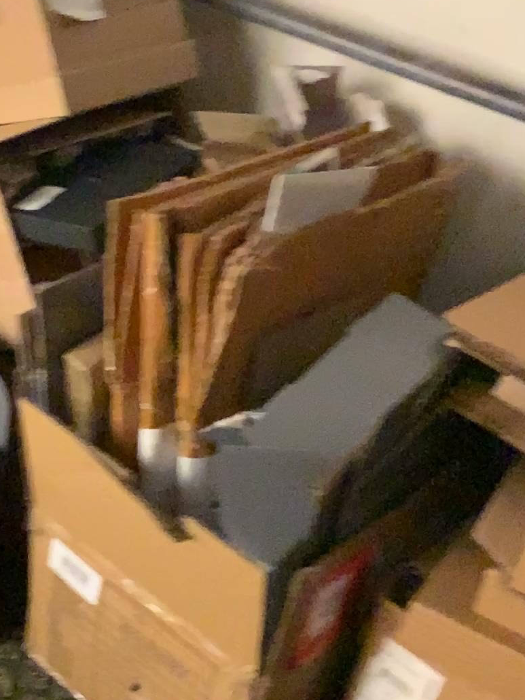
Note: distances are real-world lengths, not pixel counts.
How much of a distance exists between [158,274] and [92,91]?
1.26 ft

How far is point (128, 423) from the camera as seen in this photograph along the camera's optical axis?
1.27 meters

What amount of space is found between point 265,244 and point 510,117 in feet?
1.65

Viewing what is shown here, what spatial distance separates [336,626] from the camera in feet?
4.27

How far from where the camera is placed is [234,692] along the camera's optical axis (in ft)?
4.37

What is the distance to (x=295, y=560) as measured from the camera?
3.84 ft

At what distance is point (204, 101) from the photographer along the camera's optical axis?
5.98 ft

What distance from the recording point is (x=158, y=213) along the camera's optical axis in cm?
125

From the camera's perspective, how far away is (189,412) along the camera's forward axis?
1.24m

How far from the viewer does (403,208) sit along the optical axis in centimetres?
136

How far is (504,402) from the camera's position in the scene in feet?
3.98

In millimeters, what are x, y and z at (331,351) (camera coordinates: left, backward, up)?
(-81, -1279, -2)

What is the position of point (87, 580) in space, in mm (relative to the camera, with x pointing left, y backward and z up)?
(234, -1412, -308)

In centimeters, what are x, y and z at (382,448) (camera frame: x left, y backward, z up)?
(-13, -118, -11)
